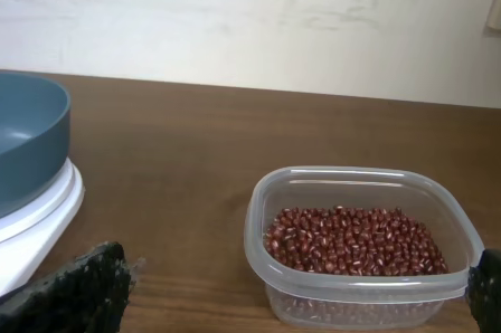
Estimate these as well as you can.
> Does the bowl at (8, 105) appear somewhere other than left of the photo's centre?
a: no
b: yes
a
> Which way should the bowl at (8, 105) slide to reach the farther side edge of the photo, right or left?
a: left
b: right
b
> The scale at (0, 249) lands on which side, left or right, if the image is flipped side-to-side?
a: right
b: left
a
